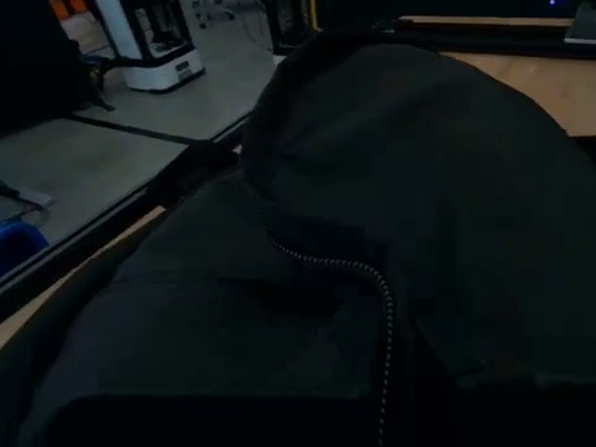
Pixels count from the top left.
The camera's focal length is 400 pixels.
Prompt: Please estimate how far the spot at <354, 366> lies from the spot at <450, 27>. Measure in centimeters.
Response: 71.1cm

Prompt: camera to the spot at <135, 147> distance pls
Measure in centimeters.
Response: 284.9cm

Prompt: Say which is more distant from the camera: the spot at <98, 20> or the spot at <1, 227>.
Response: the spot at <98, 20>

Prompt: camera to the spot at <414, 335> distance pls
Measure in centimeters.
Response: 7.2cm

Prompt: Say the depth of the spot at <169, 87>. Measure in centimeters.
Response: 358.5cm

Prompt: Estimate how far from the lens the spot at <354, 366> is. Measure in centimeters.
Response: 5.9cm

